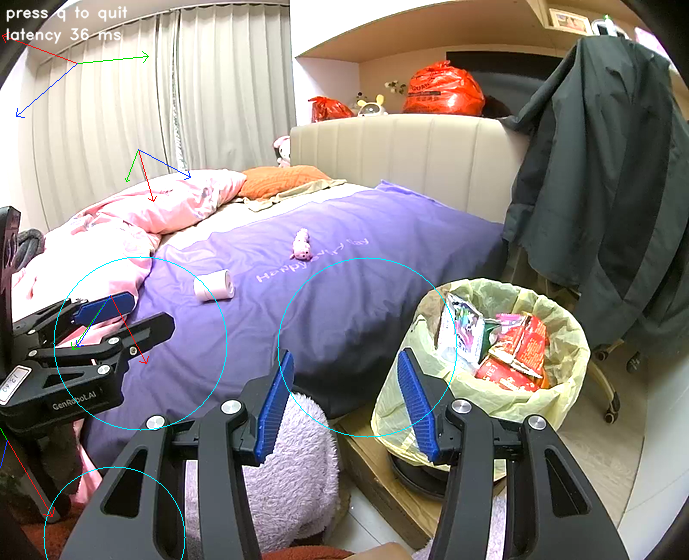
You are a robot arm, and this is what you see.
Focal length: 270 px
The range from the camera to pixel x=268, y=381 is 9 cm.
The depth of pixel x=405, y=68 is 127 cm.
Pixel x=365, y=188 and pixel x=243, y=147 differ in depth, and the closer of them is pixel x=365, y=188.
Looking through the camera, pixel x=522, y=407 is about 18 cm away.
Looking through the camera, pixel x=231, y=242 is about 67 cm away.
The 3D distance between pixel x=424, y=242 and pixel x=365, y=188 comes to 63 cm.
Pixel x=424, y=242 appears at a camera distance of 58 cm.
